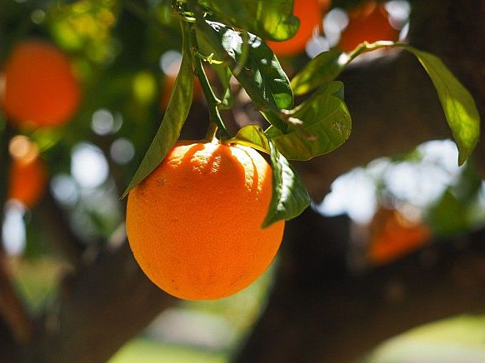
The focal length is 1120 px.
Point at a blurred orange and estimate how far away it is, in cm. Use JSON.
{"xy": [37, 86], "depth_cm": 102.4}
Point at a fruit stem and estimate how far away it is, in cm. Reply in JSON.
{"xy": [207, 89], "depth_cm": 51.9}
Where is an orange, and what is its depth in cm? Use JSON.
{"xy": [204, 221], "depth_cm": 51.0}
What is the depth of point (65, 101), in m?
1.048
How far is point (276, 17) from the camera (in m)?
0.489
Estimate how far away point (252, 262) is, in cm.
52.2
